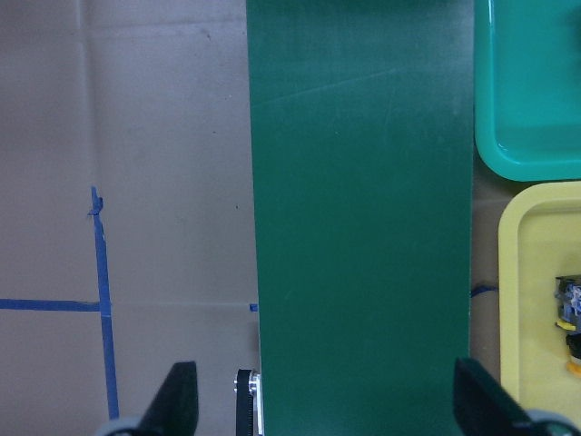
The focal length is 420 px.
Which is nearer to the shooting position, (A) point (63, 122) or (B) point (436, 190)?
(B) point (436, 190)

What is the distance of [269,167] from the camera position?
0.955 feet

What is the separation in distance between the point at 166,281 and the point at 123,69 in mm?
192

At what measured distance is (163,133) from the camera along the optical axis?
37.1cm

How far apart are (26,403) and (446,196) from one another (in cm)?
44.2

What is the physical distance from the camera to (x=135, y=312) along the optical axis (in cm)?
39.2

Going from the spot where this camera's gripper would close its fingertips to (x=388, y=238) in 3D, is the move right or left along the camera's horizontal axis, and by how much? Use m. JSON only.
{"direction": "right", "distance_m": 0.053}

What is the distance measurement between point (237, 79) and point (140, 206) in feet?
0.470

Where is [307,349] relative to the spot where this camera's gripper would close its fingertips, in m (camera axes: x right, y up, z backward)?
(-0.003, -0.037, -0.144)

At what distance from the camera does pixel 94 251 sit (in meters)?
0.390

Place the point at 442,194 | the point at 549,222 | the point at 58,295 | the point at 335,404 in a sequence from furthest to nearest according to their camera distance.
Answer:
the point at 58,295
the point at 549,222
the point at 335,404
the point at 442,194

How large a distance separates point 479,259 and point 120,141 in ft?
1.083

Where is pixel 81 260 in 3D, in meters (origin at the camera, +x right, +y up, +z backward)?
(-0.201, -0.042, -0.393)

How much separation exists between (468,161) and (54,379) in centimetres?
42.3

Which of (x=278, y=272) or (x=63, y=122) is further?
(x=63, y=122)

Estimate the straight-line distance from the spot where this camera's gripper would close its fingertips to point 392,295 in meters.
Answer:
0.145

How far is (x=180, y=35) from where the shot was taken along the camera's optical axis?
0.360 m

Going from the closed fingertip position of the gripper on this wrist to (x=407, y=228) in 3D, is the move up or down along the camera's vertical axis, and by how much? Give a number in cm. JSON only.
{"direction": "up", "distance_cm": 5.1}

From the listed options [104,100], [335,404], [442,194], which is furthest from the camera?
[104,100]

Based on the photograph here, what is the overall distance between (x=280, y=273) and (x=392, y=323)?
0.086m

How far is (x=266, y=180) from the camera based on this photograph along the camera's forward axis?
292 millimetres

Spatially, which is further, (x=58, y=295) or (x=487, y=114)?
(x=58, y=295)

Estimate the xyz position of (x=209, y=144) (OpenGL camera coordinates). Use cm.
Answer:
(-7.6, 6.2, -36.8)

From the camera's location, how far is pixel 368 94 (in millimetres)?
280

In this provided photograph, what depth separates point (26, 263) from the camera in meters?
0.399

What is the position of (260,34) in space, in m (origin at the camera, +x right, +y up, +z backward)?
(-0.023, 0.121, -0.281)

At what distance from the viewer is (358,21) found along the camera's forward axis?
0.903ft
